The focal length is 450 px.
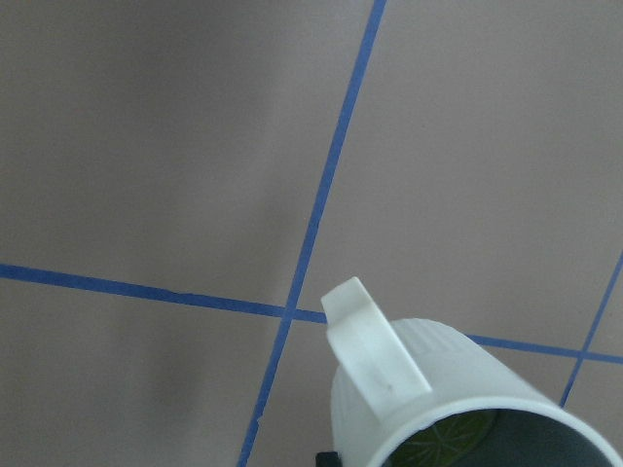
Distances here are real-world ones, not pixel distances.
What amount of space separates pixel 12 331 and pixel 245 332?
16.6cm

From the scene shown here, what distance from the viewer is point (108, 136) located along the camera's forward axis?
30.4 centimetres

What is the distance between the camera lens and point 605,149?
474 mm

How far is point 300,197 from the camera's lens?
0.36 m

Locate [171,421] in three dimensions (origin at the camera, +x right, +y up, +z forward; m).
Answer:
(-0.115, -0.152, 0.371)

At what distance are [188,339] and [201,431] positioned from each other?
87mm

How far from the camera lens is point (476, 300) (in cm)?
46.1

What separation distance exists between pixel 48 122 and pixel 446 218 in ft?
1.07

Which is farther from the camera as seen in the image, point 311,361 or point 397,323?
point 311,361

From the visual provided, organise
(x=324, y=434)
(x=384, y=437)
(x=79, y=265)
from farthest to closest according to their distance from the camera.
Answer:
(x=324, y=434), (x=79, y=265), (x=384, y=437)

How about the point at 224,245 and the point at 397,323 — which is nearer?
the point at 397,323

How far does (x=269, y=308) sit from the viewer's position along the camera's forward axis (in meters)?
0.38

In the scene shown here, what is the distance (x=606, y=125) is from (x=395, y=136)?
251 millimetres

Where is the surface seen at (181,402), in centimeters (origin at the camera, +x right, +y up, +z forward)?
(-10.7, -13.6, 37.0)

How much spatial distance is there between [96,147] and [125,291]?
0.10m

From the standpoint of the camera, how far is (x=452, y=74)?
0.39m

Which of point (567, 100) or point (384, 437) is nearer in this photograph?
point (384, 437)

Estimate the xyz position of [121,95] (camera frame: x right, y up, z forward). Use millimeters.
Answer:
(-127, 93, 301)

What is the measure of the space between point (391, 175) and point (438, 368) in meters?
0.23

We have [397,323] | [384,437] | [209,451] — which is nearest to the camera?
[384,437]

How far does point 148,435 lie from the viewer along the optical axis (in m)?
0.37

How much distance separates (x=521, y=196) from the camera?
447 millimetres

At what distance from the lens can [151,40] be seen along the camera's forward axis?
29.9 cm
